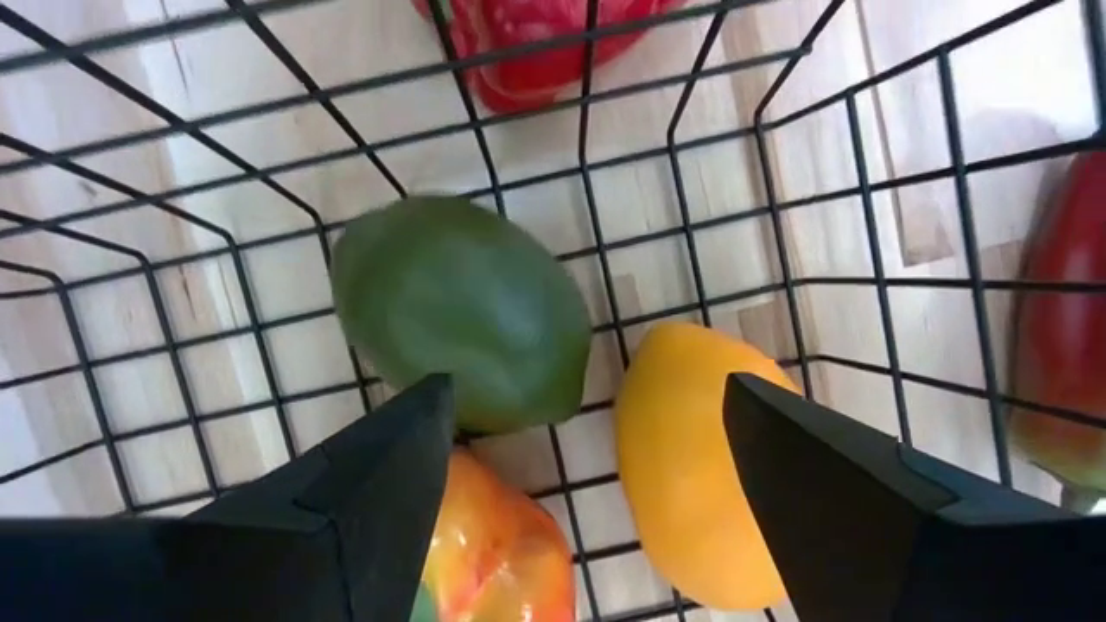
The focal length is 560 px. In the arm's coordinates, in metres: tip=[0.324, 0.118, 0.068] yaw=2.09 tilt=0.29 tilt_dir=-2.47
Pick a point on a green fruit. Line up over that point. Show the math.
Green fruit: pixel (458, 303)
Where the gripper would land: (595, 362)
Offset right in the image ≈ -0.033 m
Offset up in the image ≈ 0.017 m
Image right, in the arm's axes = (cos(yaw), sin(yaw)) = (cos(2.09), sin(2.09)) = (-0.496, 0.868)
Image up, in the arm's axes = (-sin(yaw), cos(yaw)) = (-0.868, -0.496)
Move = offset right × image right + offset up × image up = -0.033 × (-0.496, 0.868) + 0.017 × (-0.868, -0.496) = (0.002, -0.037) m
Target = tip + move = (0.324, 0.118) + (0.002, -0.037) = (0.326, 0.081) m
Length of the move = √(0.002² + (-0.037)²) = 0.037 m
Lined up before moving (within 0.02 m)? 0.037 ≥ 0.02, so no
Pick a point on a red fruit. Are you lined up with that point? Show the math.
Red fruit: pixel (1058, 361)
Where the gripper would land: (595, 362)
Offset right in the image ≈ 0.140 m
Offset up in the image ≈ -0.001 m
Image right, in the arm's axes = (cos(yaw), sin(yaw)) = (cos(2.09), sin(2.09)) = (-0.496, 0.868)
Image up, in the arm's axes = (-sin(yaw), cos(yaw)) = (-0.868, -0.496)
Move = offset right × image right + offset up × image up = 0.140 × (-0.496, 0.868) + (-0.001) × (-0.868, -0.496) = (-0.069, 0.122) m
Target = tip + move = (0.324, 0.118) + (-0.069, 0.122) = (0.255, 0.240) m
Length of the move = √((-0.069)² + 0.122²) = 0.140 m
Lined up (within 0.02 m)? 0.140 ≥ 0.02, so no
